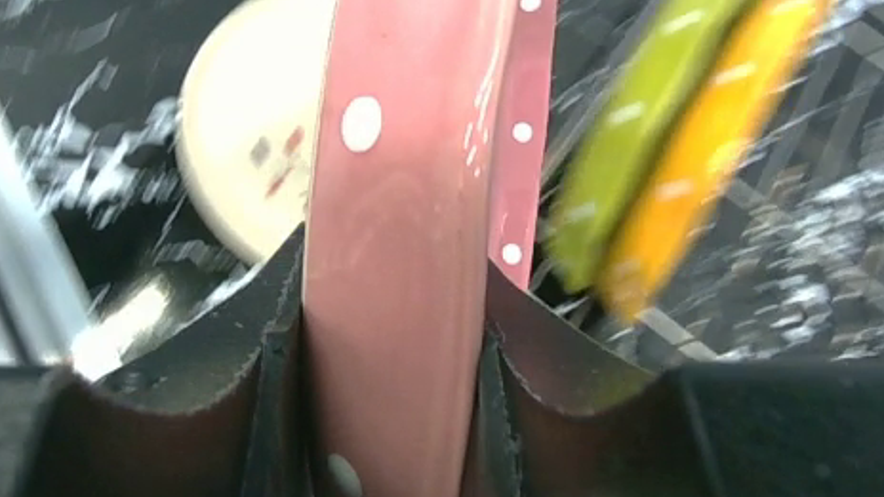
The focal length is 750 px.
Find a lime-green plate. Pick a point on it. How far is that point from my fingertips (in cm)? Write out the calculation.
Where the fingertips would meet: at (379, 242), depth ≈ 14.9 cm
Lime-green plate: at (616, 155), depth ≈ 30.8 cm
Ahead = object depth - fingertip depth = 30.8 - 14.9 = 15.9 cm
Right of the fingertips ≈ 9.6 cm
Down from the fingertips ≈ -1.5 cm
Distance = √(ahead² + right² + down²) = √(15.9² + 9.6² + (-1.5)²) = 18.6 cm
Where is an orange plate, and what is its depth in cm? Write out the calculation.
Pixel: (734, 103)
Edge pixels: (680, 119), (741, 155)
Apparent span = √((741 - 680)² + (155 - 119)²) = 71 px
Actual span ≈ 2.7 cm
Distance from the camera = focal length · actual span / apparent span = 750 · 2.7 / 71 = 28.5 cm
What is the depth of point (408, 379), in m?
0.094
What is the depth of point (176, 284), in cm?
40.4
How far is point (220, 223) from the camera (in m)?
0.420
